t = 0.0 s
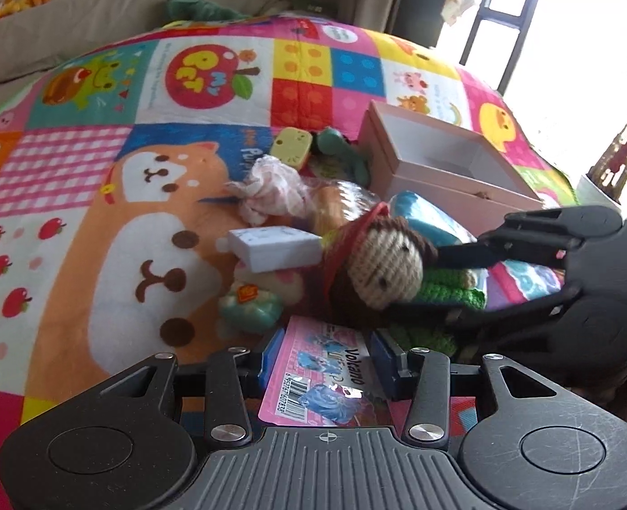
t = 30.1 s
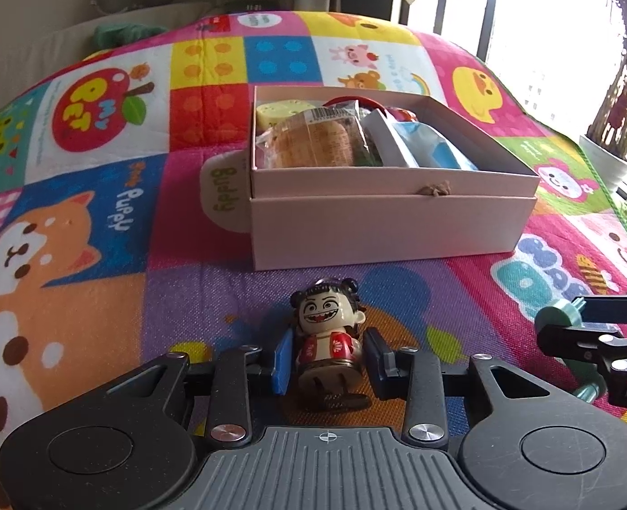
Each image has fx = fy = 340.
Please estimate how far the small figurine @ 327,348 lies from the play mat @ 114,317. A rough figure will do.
13 cm
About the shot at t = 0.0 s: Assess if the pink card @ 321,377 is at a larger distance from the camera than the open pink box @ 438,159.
no
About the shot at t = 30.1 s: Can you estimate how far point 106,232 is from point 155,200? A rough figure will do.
5 cm
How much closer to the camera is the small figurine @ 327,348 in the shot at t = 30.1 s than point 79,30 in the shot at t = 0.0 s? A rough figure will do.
64 cm
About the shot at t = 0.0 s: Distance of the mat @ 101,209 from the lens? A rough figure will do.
27 cm
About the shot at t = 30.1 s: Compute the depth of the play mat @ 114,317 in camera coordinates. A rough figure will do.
17 cm
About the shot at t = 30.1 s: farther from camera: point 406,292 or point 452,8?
point 452,8
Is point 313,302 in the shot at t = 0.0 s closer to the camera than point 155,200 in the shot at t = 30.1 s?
yes
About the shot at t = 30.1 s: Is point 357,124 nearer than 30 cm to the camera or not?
yes
